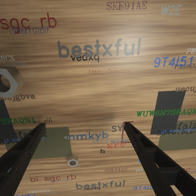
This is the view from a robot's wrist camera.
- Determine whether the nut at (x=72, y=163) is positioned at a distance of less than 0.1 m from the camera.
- no
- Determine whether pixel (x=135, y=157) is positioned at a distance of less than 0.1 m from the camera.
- no
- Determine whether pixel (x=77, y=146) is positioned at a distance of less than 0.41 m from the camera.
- yes
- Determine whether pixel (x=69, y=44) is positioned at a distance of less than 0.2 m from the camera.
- yes
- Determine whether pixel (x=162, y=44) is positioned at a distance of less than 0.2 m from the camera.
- yes
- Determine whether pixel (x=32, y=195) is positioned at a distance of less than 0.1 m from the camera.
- no
